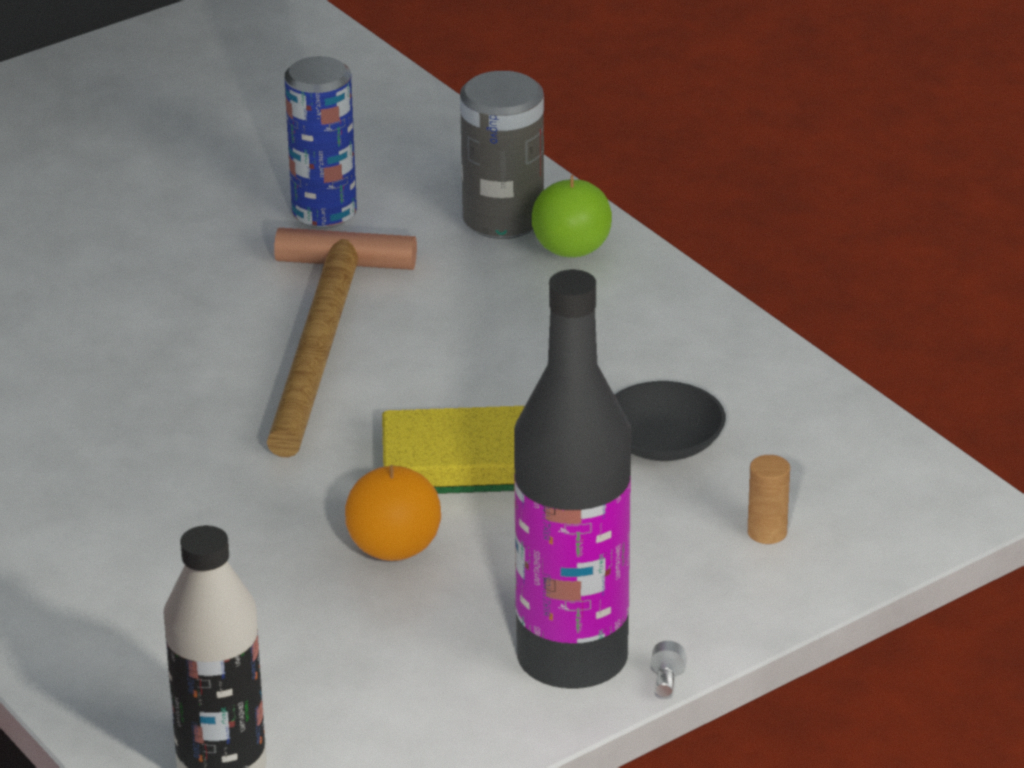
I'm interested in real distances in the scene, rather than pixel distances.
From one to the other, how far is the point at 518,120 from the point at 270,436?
35.6 centimetres

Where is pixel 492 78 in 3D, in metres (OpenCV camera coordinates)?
(-0.015, -0.243, 2.682)

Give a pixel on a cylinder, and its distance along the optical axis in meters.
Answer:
(768, 499), 2.362 meters

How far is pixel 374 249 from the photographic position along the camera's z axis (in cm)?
266.5

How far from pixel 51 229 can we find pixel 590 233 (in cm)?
44.1

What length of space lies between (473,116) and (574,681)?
1.887 feet

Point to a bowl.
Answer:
(670, 419)

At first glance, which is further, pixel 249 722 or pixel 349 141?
pixel 349 141

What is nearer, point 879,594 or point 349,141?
point 879,594

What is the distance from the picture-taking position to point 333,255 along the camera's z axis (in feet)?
8.700

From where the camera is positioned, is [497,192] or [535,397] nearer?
[535,397]

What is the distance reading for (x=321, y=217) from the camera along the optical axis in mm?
2719

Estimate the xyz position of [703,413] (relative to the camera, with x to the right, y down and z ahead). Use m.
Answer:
(0.141, 0.022, 2.495)

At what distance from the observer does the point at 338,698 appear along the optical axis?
2254 mm

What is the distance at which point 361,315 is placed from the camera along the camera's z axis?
2.627 m

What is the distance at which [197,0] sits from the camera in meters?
3.044

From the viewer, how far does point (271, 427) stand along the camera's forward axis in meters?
2.473

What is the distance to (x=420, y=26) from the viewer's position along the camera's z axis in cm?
463.9

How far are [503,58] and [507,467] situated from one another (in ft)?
7.206
